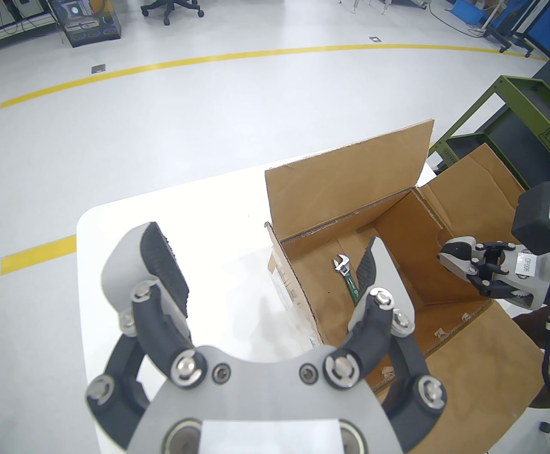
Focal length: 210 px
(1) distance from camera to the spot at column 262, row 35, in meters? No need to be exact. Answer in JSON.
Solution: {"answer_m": 2.06}
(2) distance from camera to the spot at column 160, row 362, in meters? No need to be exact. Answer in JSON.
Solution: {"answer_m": 0.06}
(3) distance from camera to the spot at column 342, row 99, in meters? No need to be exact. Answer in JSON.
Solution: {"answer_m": 1.72}
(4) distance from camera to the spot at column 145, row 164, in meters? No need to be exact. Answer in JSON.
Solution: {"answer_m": 1.27}
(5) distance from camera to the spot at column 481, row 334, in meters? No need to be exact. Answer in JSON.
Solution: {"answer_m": 0.28}
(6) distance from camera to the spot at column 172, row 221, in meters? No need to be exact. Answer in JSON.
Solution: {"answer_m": 0.49}
